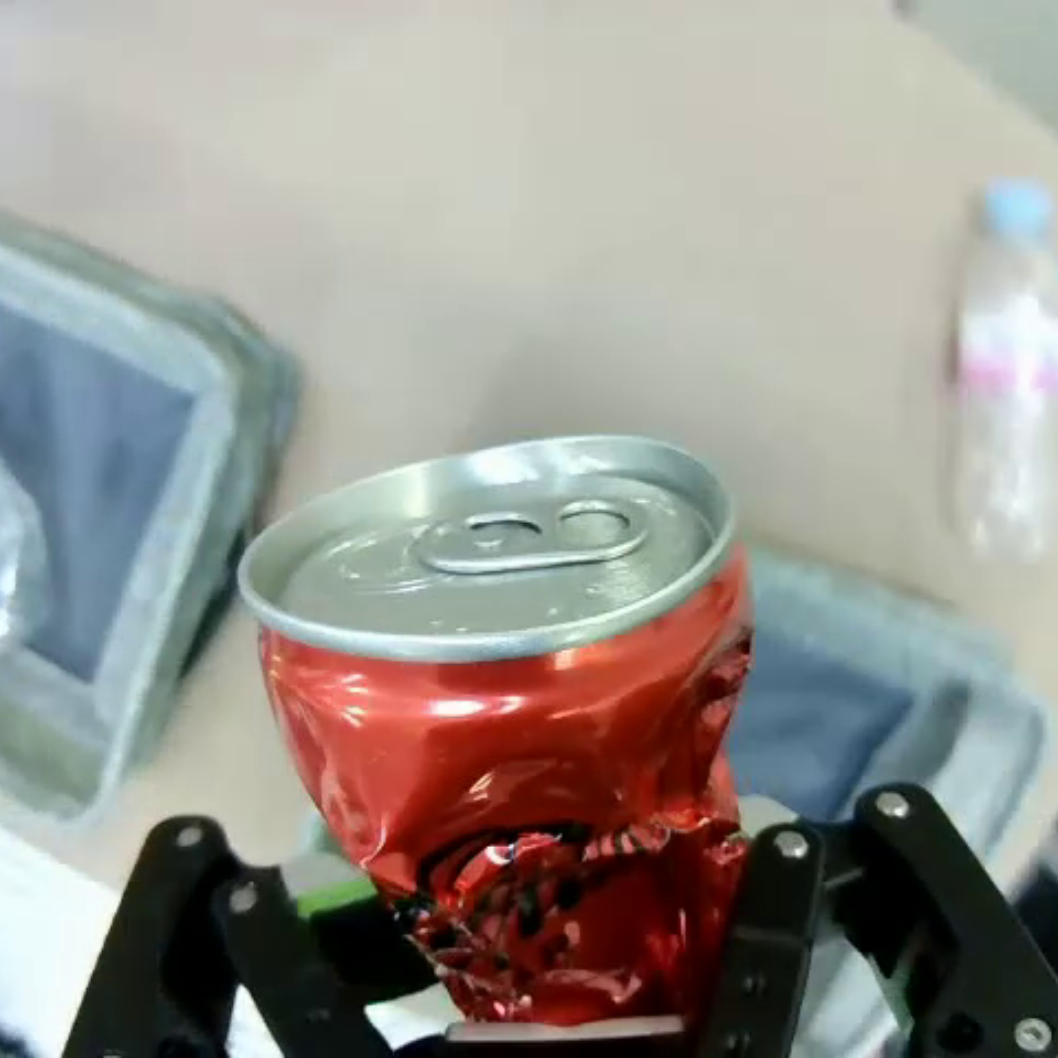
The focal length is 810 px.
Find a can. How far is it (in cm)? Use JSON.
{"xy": [508, 629], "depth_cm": 10.0}
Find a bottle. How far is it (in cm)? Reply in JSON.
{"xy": [1017, 340], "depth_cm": 29.7}
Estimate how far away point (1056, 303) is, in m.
0.293
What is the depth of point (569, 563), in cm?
11.8
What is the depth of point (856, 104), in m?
0.316
